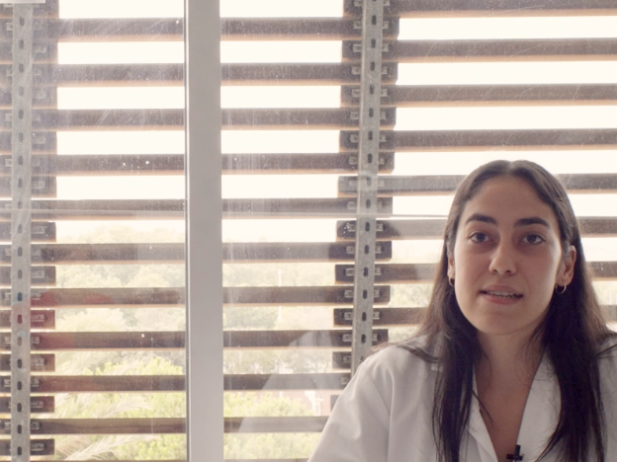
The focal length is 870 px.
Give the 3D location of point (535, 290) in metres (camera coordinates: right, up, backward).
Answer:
(0.34, -0.09, -1.37)

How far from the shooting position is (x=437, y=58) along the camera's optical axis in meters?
1.88

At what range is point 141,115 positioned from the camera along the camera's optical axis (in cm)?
183

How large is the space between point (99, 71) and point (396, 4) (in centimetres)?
64

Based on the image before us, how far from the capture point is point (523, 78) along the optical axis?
6.16 feet

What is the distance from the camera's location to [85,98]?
181 centimetres

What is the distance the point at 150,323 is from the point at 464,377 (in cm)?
73

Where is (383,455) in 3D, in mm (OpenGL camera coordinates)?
(114, -350, -1362)

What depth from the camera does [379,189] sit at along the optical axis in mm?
1847

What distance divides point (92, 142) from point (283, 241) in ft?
1.49

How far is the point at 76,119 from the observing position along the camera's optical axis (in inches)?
71.3

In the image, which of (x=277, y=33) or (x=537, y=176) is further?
(x=277, y=33)

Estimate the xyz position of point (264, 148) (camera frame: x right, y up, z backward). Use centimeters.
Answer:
(-9, 17, -181)

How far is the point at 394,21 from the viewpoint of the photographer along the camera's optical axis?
1891mm

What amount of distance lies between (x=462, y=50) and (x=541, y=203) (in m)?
0.59

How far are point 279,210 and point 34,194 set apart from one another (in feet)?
1.71

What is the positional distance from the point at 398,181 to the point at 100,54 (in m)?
0.68

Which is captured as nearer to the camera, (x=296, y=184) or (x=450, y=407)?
(x=450, y=407)

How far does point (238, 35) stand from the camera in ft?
5.97

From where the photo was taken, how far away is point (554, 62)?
6.20ft

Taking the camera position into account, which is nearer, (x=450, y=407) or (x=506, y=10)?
(x=450, y=407)
